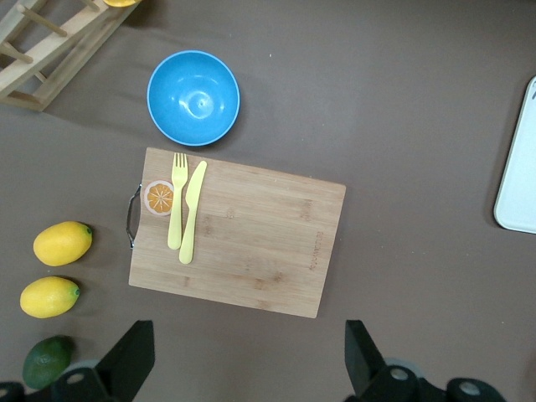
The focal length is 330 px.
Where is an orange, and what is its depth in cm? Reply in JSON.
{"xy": [159, 192], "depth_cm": 52.3}
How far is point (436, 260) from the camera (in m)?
0.57
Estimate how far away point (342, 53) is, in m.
0.51
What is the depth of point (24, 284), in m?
0.56
